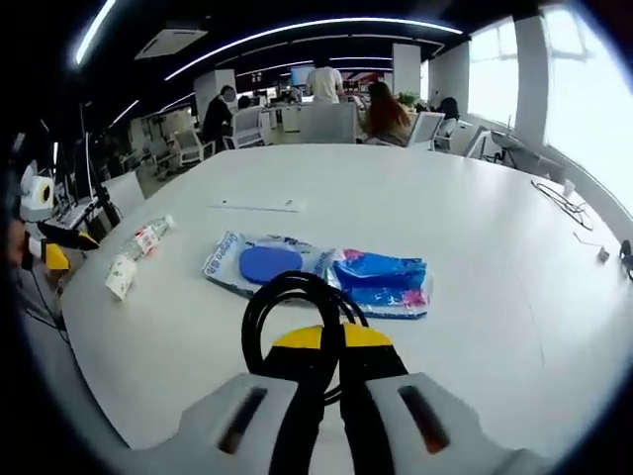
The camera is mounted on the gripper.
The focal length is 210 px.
hey which is further back, the surface at <356, 55> or the surface at <351, 265> Farther: the surface at <356, 55>
The crumpled blue plastic wrapper located at <381, 279> and the surface at <280, 124>: which one is nearer to the camera? It's the crumpled blue plastic wrapper located at <381, 279>.
how far away is the surface at <246, 297> from the camera in this shot
(in m) Round it. It's about 0.28 m away.
